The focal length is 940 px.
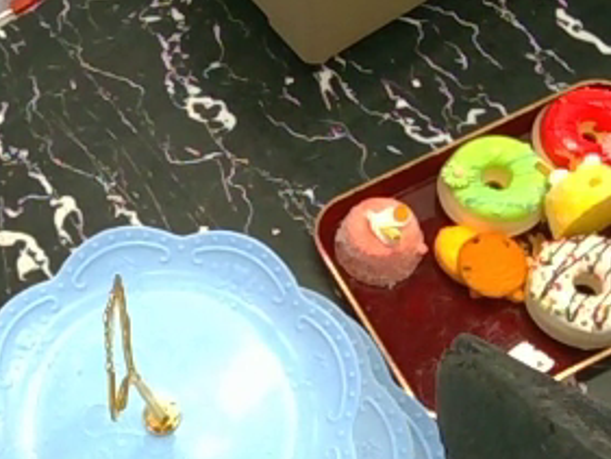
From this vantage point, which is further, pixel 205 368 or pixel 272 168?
pixel 272 168

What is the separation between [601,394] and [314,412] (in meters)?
0.279

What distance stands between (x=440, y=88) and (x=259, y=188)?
0.151m

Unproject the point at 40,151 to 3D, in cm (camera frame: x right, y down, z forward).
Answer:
(-19.6, -5.8, 67.4)

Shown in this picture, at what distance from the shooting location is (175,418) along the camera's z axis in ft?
1.201

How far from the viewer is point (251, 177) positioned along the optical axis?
65.9 centimetres

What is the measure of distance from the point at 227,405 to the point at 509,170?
31.8cm

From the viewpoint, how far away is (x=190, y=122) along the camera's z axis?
68.2cm

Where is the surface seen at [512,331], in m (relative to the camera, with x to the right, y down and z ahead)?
(0.123, 0.063, 0.600)

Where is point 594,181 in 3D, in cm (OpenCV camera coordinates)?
(17.0, -2.9, 59.4)

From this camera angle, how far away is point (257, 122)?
2.233 feet

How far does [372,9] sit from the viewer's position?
2.219 ft

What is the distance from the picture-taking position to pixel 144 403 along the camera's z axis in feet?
1.190

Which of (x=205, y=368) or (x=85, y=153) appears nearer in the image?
(x=205, y=368)

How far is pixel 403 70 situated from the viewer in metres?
0.700

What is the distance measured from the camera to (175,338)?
0.376 metres

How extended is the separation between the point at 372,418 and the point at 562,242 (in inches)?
10.27

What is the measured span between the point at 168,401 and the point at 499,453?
257 millimetres

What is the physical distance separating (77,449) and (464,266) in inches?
12.23

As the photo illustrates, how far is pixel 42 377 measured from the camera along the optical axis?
362mm
